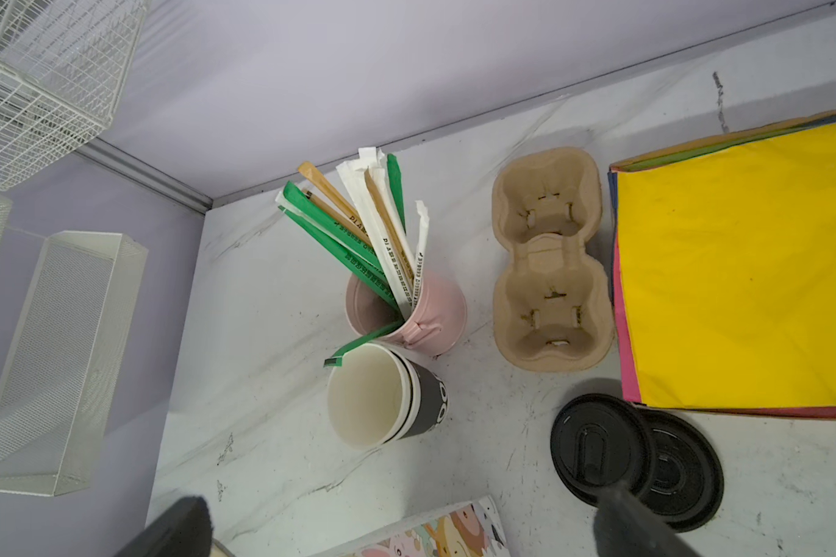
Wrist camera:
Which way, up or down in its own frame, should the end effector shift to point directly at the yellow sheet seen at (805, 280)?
down
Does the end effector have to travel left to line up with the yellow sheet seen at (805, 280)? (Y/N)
N
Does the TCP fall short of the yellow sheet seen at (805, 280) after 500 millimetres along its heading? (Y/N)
N
